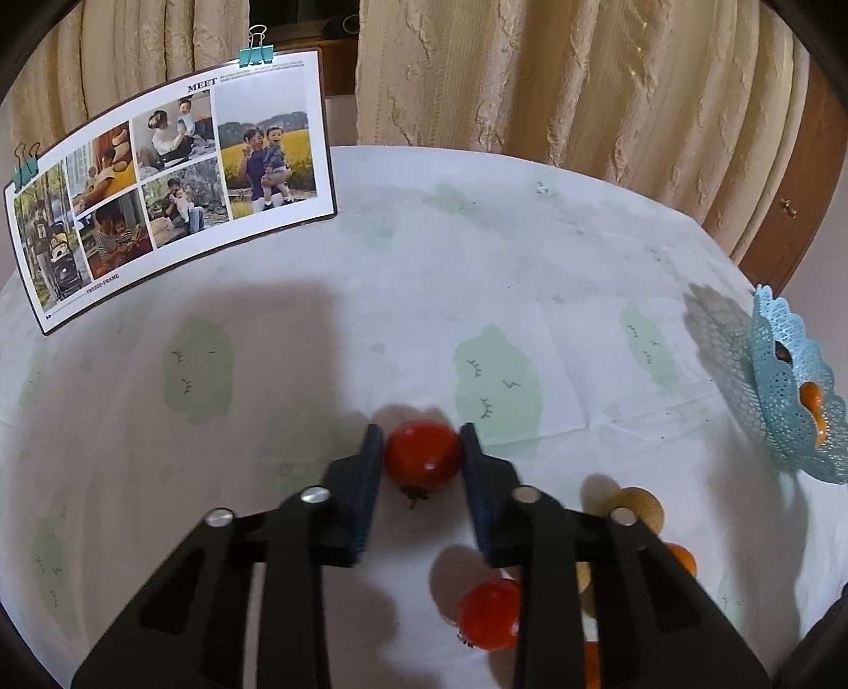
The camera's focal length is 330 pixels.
Of the red round fruit and the photo board, the one in front from the camera's view is the red round fruit.
To fit around the red round fruit, the fingers should spread 0.029 meters.
